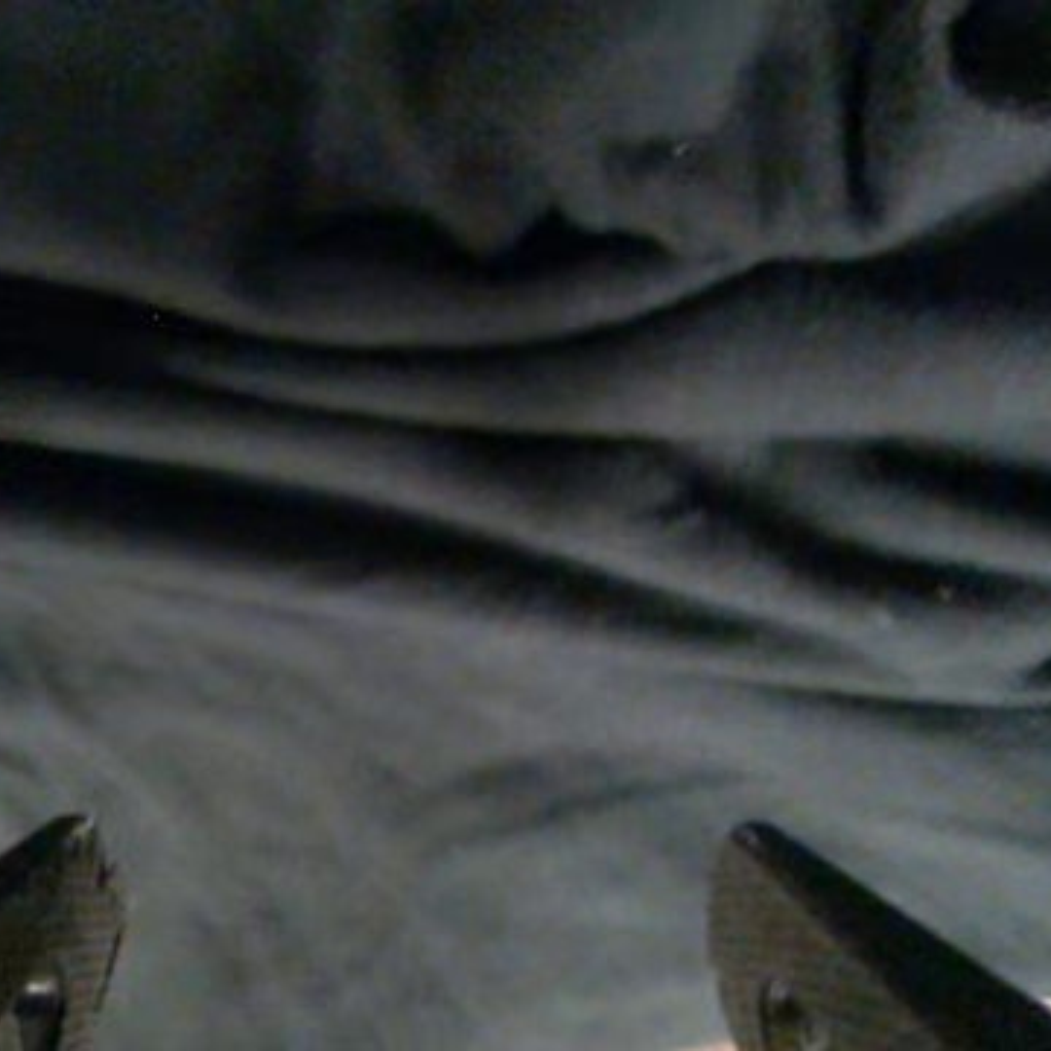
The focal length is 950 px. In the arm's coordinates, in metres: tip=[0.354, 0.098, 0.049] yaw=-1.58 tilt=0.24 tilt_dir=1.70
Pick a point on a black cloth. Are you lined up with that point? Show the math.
Black cloth: pixel (436, 448)
Going straight down, the gripper lands at: (503, 588)
Offset right in the picture ≈ -0.011 m
Offset up in the picture ≈ 0.022 m
Picture right, in the arm's axes = (cos(yaw), sin(yaw)) = (cos(-1.58), sin(-1.58)) = (-0.009, -1.000)
Picture up, in the arm's axes = (-sin(yaw), cos(yaw)) = (1.000, -0.009)
Move = offset right * picture right + offset up * picture up = -0.011 * (-0.009, -1.000) + 0.022 * (1.000, -0.009) = (0.022, 0.011) m
Target = tip + move = (0.354, 0.098) + (0.022, 0.011) = (0.376, 0.109) m
Length of the move = sqrt(0.022^2 + 0.011^2) = 0.025 m
Lined up (within 0.02 m)? 0.025 >= 0.02, so no
